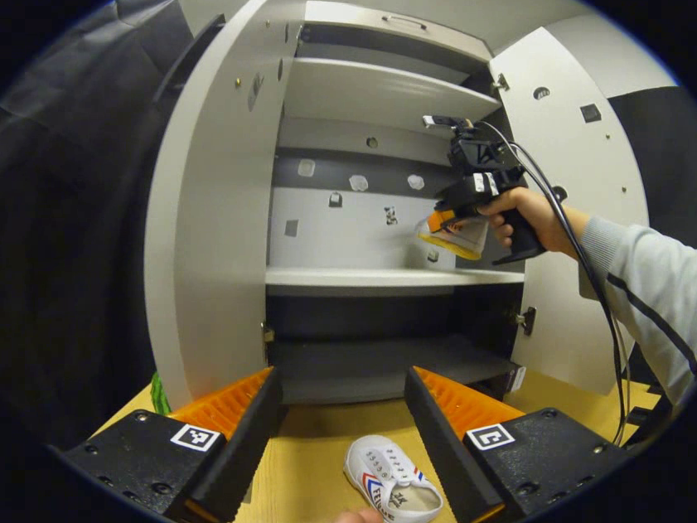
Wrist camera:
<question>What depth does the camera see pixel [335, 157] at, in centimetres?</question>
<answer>59.2</answer>
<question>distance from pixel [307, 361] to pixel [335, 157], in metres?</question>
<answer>0.515</answer>
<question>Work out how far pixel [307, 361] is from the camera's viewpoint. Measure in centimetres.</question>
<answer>45.7</answer>
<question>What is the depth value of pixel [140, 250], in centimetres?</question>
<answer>61.3</answer>
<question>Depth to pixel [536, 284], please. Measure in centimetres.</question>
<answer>37.7</answer>
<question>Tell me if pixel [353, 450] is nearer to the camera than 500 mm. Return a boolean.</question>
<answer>true</answer>
